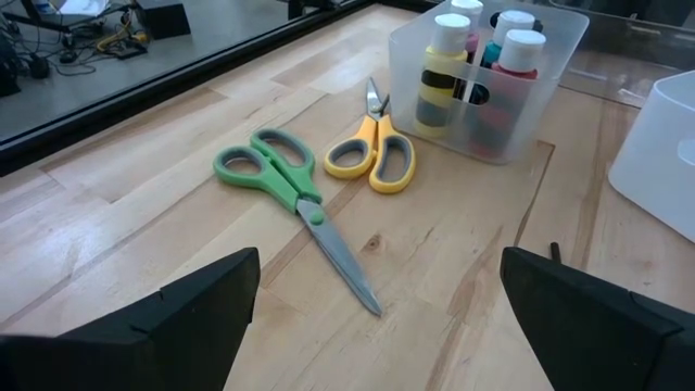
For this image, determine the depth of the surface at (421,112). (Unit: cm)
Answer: The camera is 31.7 centimetres from the surface at (421,112).
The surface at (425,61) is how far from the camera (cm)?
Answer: It's 28.6 centimetres away.
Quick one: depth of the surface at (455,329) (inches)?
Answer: The camera is 8.0 inches from the surface at (455,329).
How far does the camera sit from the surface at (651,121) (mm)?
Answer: 248 millimetres or so.
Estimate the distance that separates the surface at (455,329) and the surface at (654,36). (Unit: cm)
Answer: Around 52.5 centimetres, point to point.
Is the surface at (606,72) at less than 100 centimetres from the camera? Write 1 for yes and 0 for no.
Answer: 1
